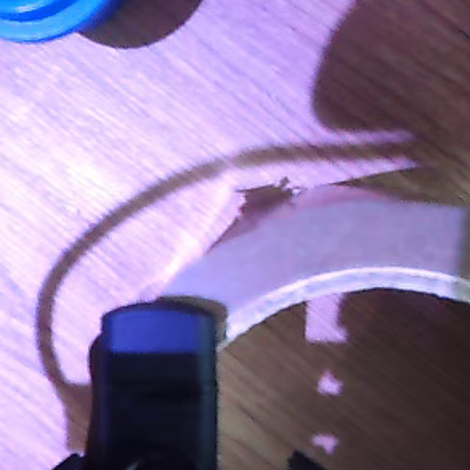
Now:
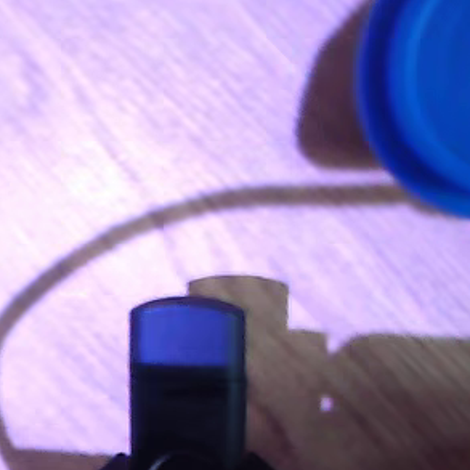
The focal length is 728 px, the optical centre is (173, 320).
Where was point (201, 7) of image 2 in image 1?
out of view
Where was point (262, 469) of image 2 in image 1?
on the gripper
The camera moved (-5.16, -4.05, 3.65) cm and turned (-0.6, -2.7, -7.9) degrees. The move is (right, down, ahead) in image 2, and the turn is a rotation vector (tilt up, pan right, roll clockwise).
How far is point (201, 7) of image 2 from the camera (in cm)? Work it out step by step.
Same point in image 1: out of view, so can't triangulate
Estimated depth ≈ 12.9 cm
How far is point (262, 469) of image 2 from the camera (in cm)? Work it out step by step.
Same point in image 1: it moves with the camera, so can't triangulate
Estimated depth ≈ 12.2 cm
